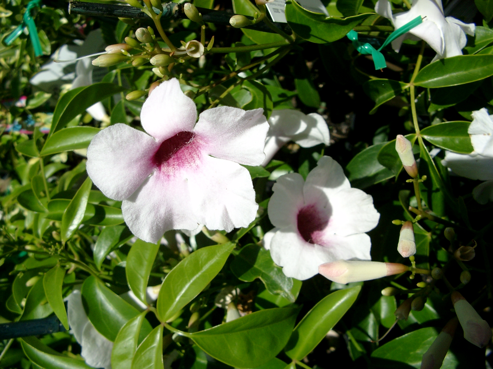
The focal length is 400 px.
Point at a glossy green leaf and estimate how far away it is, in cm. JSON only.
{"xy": [191, 278], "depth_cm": 16.0}
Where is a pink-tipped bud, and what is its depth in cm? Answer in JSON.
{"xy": [359, 270], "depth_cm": 13.6}
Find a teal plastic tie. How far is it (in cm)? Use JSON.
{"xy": [376, 52], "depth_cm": 14.3}
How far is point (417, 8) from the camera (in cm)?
14.8
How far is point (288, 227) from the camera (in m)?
0.169
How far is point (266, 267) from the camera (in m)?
0.175
